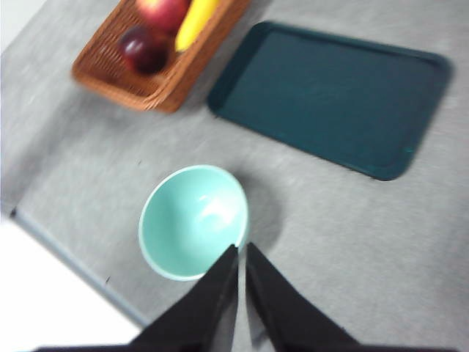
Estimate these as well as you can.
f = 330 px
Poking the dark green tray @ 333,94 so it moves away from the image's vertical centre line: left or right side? Left.
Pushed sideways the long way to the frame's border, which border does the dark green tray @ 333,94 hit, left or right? Left.
